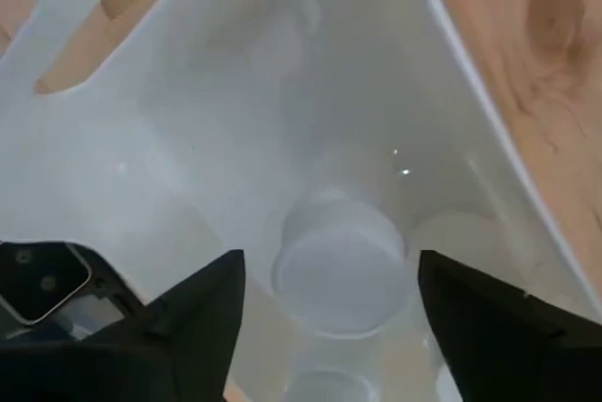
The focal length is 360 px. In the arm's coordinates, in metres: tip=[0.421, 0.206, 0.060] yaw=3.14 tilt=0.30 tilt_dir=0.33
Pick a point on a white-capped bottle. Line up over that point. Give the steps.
White-capped bottle: at (339, 261)
Spot straight below the gripper: (337, 264)
Gap right in the picture ≈ 0.002 m
Gap up in the picture ≈ 0.010 m
Picture right, in the arm's axes = (cos(yaw), sin(yaw)) = (cos(3.14), sin(3.14)) = (-1.000, 0.002)
Picture up, in the arm's axes = (-sin(yaw), cos(yaw)) = (-0.002, -1.000)
Move = gap right × picture right + gap up × picture up = 0.002 × (-1.000, 0.002) + 0.010 × (-0.002, -1.000) = (-0.002, -0.010) m
Target = tip + move = (0.421, 0.206) + (-0.002, -0.010) = (0.419, 0.196) m
Distance to move = √((-0.002)² + (-0.010)²) = 0.010 m
Already lined up (within 0.02 m)? 0.010 < 0.02, so yes
